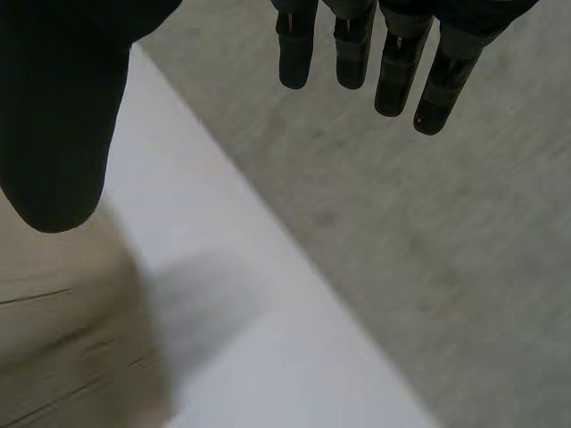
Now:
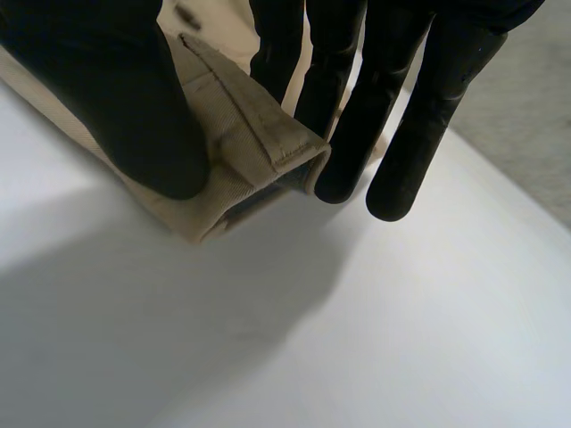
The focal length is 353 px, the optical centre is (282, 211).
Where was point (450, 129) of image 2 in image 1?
[327, 288]
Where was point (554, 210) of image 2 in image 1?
[410, 381]
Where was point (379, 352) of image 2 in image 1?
out of view
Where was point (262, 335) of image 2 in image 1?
out of view
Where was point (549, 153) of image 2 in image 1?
[408, 328]
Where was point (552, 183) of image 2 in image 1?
[409, 355]
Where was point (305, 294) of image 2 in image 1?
out of view
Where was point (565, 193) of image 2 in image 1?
[419, 366]
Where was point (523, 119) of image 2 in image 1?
[389, 292]
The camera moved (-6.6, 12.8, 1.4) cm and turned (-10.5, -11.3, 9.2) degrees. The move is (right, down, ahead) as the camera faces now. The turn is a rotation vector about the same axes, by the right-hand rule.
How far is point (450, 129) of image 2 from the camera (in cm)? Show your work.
In image 1: (327, 288)
Lens distortion: small
With the camera's turn undone = (327, 288) rotated by (10.5, 11.3, -9.2) degrees = (406, 210)
Shift in y = 210 - 129 = 81 px
Pixels from centre = 210 - 211 = -1 px
Depth = (focal length × move down - pixels from centre × move ahead) / shift = (353 × 12.8 - (-1) × 1.4) / 81 = (4518.4 - (-1.4)) / 81 = 4519.8 / 81 = 55.8 cm
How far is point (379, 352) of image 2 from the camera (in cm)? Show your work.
In image 1: out of view, so can't triangulate
Depth by eye ≈ 28.4 cm
